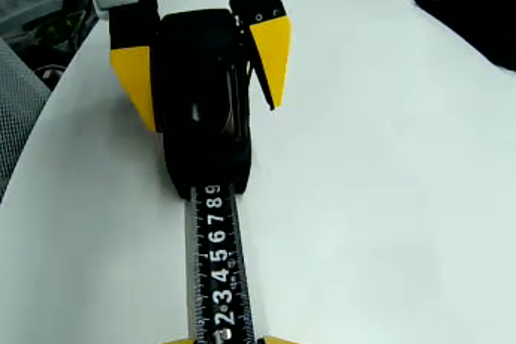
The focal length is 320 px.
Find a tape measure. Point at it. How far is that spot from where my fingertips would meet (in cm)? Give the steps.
Where the fingertips would meet: at (238, 328), depth ≈ 12.5 cm
Tape measure: at (220, 293), depth ≈ 12.9 cm
Ahead = object depth - fingertip depth = 12.9 - 12.5 = 0.4 cm
Right of the fingertips ≈ -0.7 cm
Down from the fingertips ≈ -1.5 cm
Straight-line distance = √(ahead² + right² + down²) = √(0.4² + (-0.7)² + (-1.5)²) = 1.7 cm
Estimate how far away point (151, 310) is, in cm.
13.6
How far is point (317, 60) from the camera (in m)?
0.252
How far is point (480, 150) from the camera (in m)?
0.181
